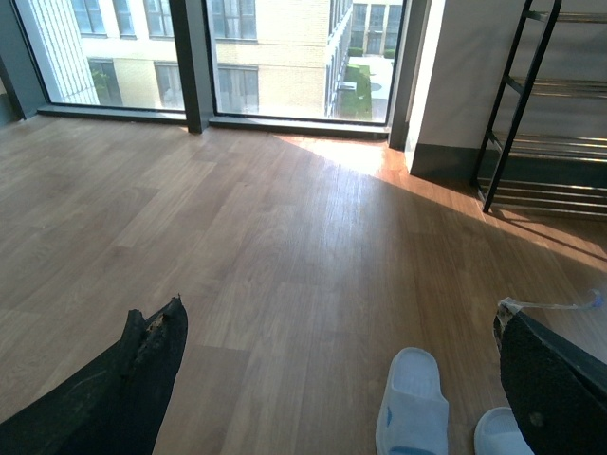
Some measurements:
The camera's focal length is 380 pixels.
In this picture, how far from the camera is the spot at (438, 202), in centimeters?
115.5 cm from the camera.
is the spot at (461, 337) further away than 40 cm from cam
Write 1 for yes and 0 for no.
1
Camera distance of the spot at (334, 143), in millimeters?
I'd estimate 1583 mm.
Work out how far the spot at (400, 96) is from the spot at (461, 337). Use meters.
Around 1.009 m, point to point.
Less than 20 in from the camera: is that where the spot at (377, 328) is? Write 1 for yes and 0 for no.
0
